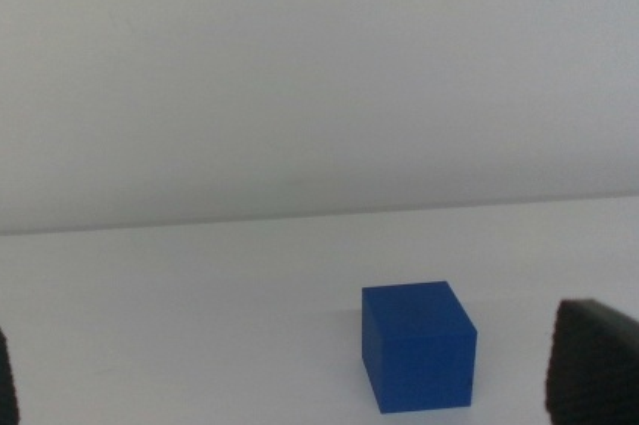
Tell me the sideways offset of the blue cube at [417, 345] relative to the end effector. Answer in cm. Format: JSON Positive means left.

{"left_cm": -8.0}

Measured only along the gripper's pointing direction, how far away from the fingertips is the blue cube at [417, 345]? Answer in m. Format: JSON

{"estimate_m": 0.200}

